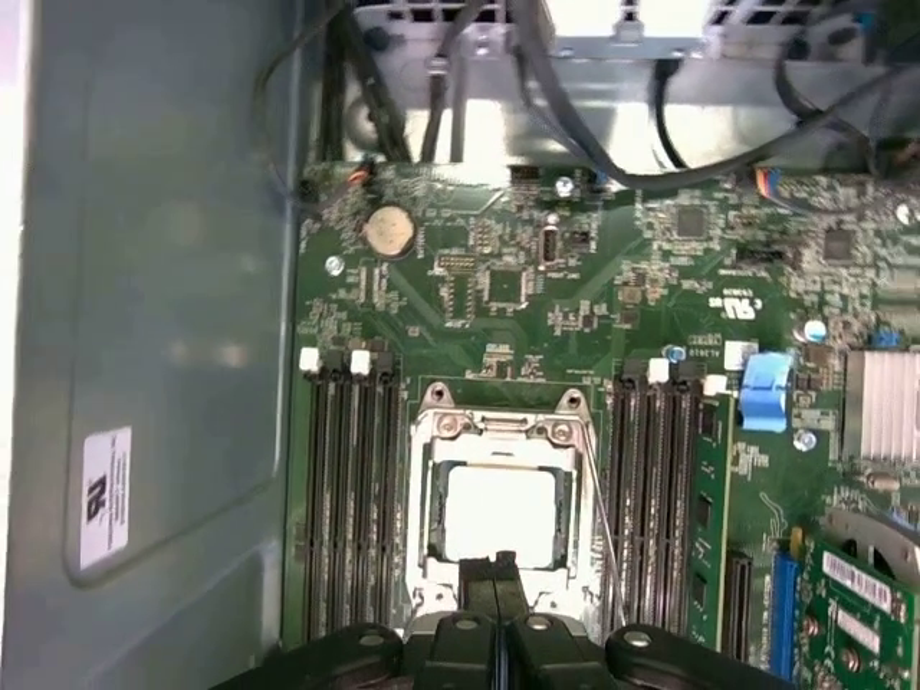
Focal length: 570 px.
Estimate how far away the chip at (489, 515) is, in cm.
22.6
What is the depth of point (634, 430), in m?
0.229
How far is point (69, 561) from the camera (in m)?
0.122
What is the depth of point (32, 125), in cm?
10.4
